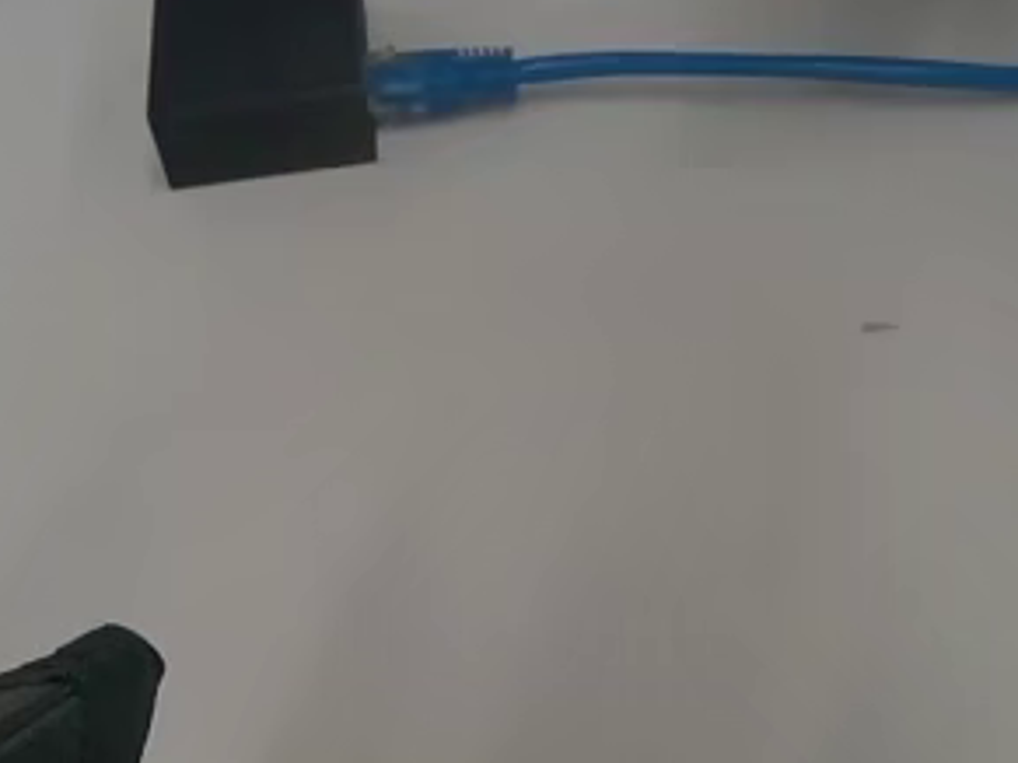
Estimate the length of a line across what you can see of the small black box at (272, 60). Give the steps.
Real span ≈ 4.2 cm
Edges: (150, 78), (365, 48)
Span in pixels = sqrt((365 - 150)^2 + (78 - 48)^2) = 217 px
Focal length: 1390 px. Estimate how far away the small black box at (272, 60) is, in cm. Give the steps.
Depth = focal length * real span / span in pixels = 1390 * 4.2 / 217 = 26.9 cm
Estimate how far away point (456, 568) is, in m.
0.217
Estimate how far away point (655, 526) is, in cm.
21.8
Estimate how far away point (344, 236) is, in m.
0.259
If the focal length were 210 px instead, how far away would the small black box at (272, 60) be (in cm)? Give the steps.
Depth = focal length * real span / span in pixels = 210 * 4.2 / 217 = 4.1 cm
